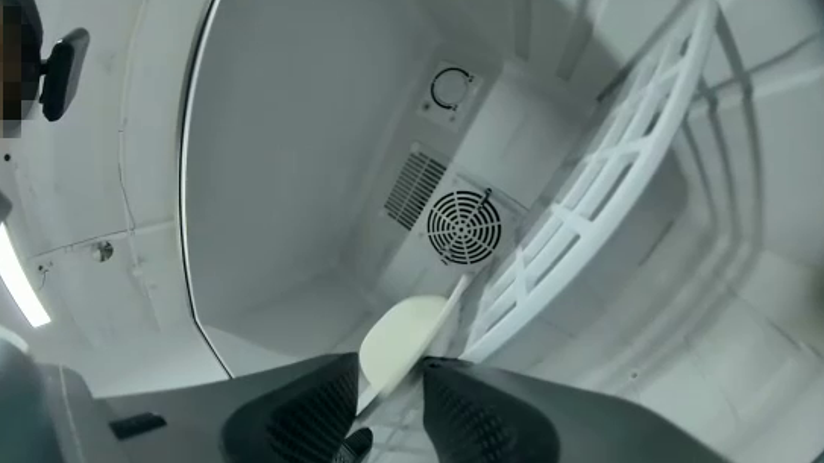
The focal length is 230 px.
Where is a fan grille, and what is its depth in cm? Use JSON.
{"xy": [463, 225], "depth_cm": 23.3}
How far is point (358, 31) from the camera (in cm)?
13.5
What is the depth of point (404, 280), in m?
0.300
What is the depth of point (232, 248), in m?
0.185
